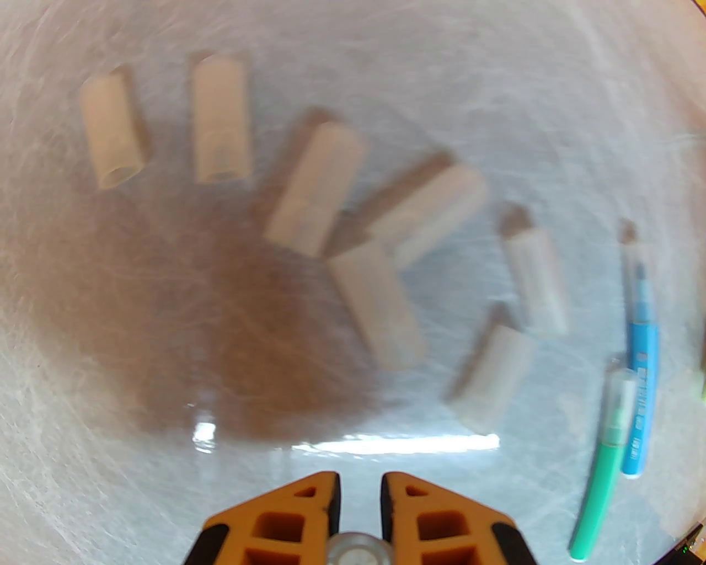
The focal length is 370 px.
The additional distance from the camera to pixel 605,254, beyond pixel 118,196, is 3cm.
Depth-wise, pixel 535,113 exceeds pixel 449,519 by 4cm.
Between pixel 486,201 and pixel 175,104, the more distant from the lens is pixel 486,201.
